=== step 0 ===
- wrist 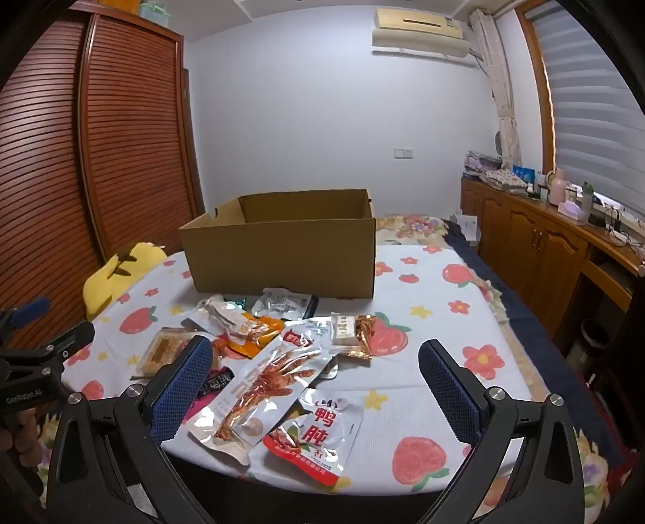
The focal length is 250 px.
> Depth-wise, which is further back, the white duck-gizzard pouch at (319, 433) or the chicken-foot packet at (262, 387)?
the chicken-foot packet
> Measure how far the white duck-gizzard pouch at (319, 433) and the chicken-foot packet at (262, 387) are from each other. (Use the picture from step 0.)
about 7.0 cm
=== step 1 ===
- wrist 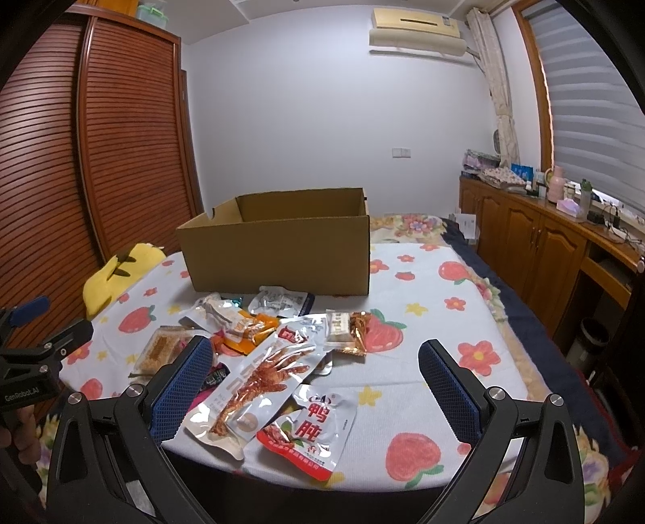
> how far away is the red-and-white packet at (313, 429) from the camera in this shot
about 17.2 cm
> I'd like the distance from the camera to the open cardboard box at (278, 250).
about 34.5 cm
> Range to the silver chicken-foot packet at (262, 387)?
about 21.1 cm
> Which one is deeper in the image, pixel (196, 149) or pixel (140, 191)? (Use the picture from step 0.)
pixel (196, 149)
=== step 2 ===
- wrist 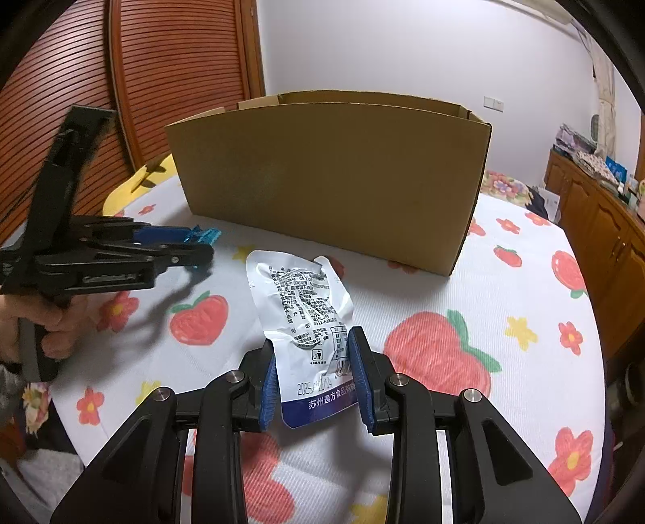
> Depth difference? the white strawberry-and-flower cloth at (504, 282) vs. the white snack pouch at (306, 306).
about 5.6 cm
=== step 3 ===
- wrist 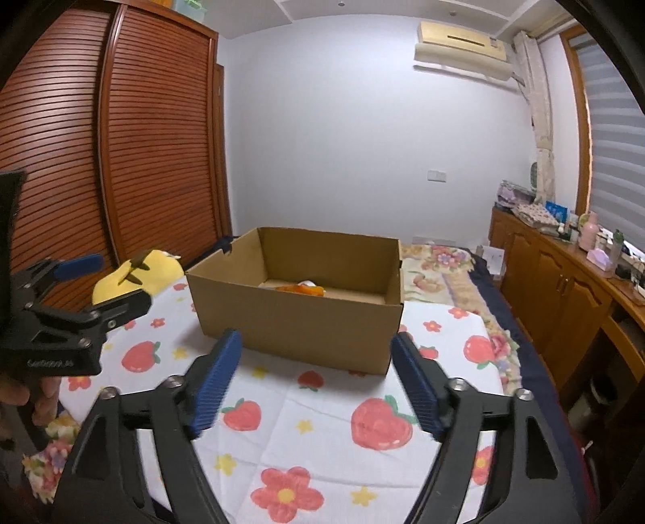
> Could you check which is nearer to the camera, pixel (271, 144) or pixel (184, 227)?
pixel (184, 227)
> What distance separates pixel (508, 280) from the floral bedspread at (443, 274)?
about 89.8 cm
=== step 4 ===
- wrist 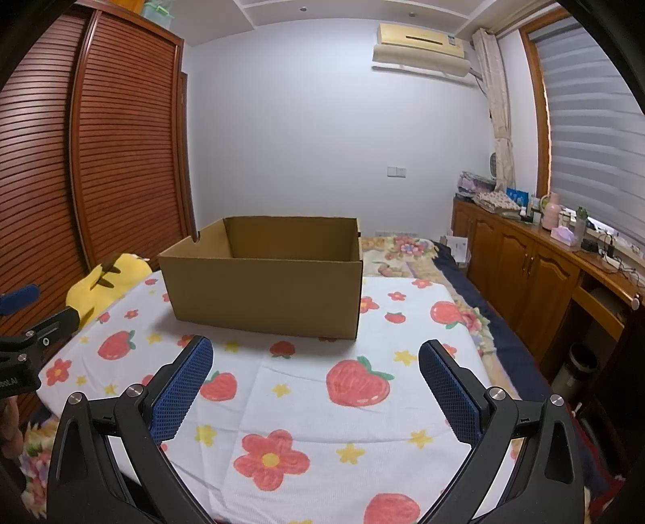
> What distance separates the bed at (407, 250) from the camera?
about 136.4 cm
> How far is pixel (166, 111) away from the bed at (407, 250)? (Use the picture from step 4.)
about 157.9 cm
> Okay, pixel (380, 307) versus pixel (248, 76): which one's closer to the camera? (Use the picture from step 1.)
pixel (380, 307)
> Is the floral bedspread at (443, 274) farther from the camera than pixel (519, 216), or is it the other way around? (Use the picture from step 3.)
pixel (519, 216)
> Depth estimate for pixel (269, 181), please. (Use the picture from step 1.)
about 217.2 cm
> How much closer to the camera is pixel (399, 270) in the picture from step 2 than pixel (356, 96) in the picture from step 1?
154.7 cm
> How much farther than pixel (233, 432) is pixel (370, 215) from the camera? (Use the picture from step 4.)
about 196.9 cm
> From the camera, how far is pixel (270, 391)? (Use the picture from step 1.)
about 20.8 cm
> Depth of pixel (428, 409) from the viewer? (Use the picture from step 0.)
about 18.6 cm
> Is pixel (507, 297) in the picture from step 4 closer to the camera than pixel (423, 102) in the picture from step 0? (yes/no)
yes
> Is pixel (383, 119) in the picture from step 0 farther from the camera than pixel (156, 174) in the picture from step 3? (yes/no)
yes
